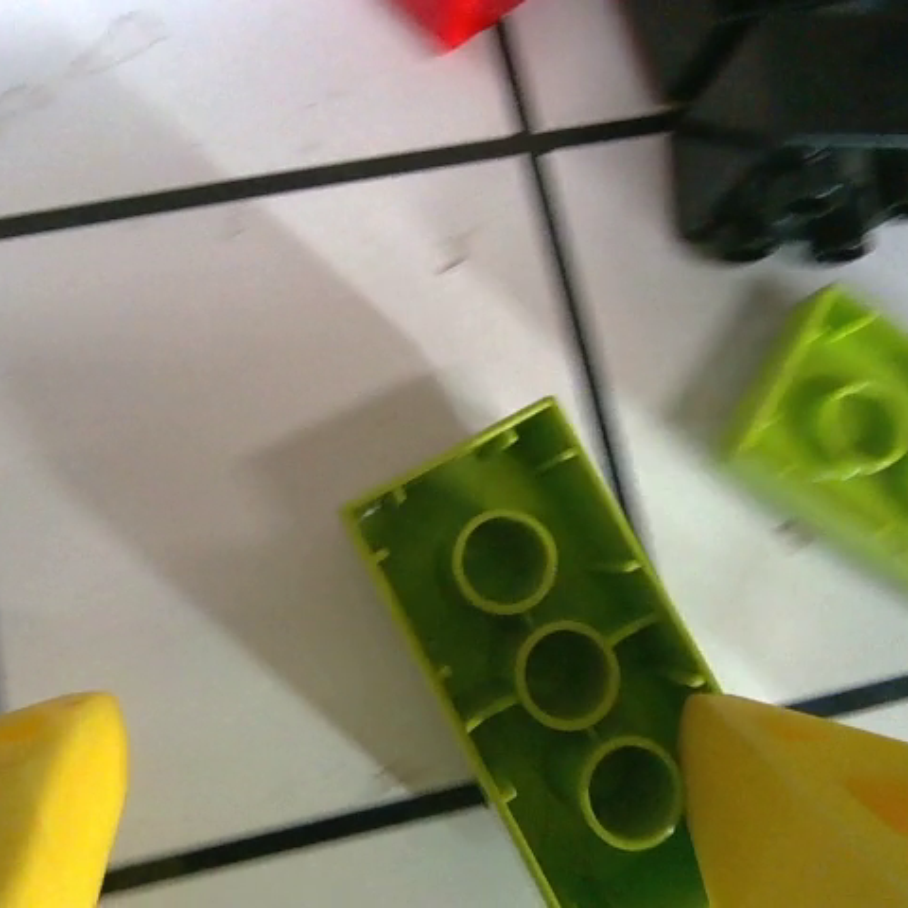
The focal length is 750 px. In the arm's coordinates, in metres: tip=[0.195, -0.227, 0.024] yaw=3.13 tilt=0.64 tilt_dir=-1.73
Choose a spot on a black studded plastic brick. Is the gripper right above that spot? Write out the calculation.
Black studded plastic brick: at (820, 131)
Going straight down, the gripper lands at: (386, 709)
Offset right in the image ≈ 0.053 m
Offset up in the image ≈ 0.076 m
Image right, in the arm's axes = (cos(yaw), sin(yaw)) = (cos(3.13), sin(3.13)) = (-1.000, 0.012)
Image up, in the arm's axes = (-sin(yaw), cos(yaw)) = (-0.012, -1.000)
Move = offset right × image right + offset up × image up = 0.053 × (-1.000, 0.012) + 0.076 × (-0.012, -1.000) = (-0.054, -0.075) m
Goal = tip + move = (0.195, -0.227) + (-0.054, -0.075) = (0.141, -0.302) m
Length of the move = √((-0.054)² + (-0.075)²) = 0.092 m
Lined up (within 0.02 m)? 0.092 ≥ 0.02, so no
